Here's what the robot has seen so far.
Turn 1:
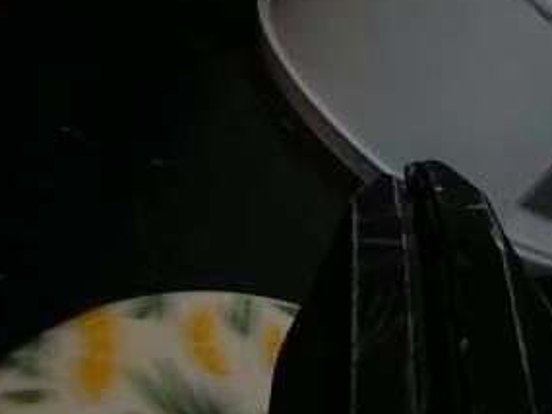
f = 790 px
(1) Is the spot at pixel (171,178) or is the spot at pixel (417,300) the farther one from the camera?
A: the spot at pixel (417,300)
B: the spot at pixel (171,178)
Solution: B
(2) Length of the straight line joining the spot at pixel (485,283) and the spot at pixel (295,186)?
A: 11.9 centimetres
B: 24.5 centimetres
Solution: B
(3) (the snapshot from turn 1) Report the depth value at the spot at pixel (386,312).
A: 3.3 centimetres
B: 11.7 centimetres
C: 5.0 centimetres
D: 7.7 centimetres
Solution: D
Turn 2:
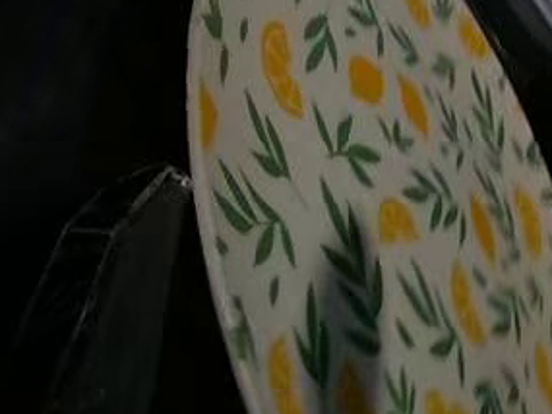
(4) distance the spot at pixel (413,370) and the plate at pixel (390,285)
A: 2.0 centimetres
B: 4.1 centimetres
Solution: A
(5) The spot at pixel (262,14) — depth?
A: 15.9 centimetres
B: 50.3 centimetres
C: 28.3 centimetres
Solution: A
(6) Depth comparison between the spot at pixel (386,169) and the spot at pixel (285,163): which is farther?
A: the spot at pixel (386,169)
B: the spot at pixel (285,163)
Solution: A
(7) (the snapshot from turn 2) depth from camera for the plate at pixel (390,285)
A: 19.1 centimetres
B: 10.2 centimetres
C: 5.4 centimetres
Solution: A
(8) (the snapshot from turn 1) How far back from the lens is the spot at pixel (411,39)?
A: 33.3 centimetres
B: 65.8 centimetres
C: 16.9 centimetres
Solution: A
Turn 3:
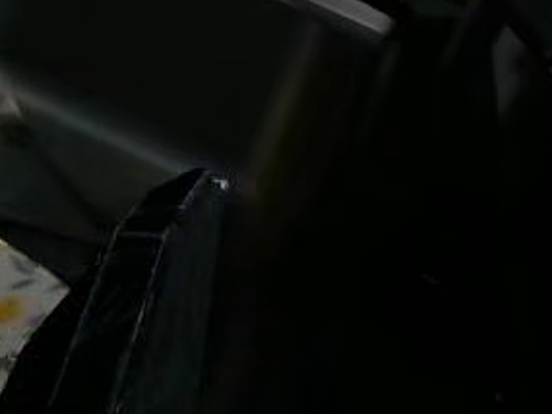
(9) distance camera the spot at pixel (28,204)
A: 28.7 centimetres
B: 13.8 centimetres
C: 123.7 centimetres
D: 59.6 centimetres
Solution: D
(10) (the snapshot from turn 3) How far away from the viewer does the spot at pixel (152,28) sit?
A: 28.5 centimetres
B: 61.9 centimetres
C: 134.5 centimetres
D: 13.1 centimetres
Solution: B
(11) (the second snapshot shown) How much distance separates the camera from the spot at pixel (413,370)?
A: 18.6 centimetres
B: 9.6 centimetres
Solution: A
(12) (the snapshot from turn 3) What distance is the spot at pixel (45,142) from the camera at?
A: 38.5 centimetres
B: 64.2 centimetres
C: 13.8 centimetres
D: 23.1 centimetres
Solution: B
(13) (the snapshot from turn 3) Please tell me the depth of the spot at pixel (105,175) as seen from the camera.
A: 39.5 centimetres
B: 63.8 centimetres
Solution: B
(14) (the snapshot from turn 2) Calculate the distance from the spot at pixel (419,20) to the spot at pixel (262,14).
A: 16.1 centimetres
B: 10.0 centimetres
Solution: B
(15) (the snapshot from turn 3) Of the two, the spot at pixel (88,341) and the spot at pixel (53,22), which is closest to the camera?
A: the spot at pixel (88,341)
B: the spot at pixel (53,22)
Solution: A
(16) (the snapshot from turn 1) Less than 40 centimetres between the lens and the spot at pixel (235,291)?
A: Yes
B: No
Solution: A
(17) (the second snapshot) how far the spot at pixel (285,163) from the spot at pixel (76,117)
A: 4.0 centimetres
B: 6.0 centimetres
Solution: A
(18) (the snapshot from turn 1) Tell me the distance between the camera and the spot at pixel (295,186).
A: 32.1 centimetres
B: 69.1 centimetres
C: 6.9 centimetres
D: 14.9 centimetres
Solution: A
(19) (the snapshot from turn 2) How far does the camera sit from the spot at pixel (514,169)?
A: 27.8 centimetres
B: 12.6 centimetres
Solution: A
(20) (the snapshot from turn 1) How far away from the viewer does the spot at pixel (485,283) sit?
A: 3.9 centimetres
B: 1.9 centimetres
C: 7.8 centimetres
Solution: C
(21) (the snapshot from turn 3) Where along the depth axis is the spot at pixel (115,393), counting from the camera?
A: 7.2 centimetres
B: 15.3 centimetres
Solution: A
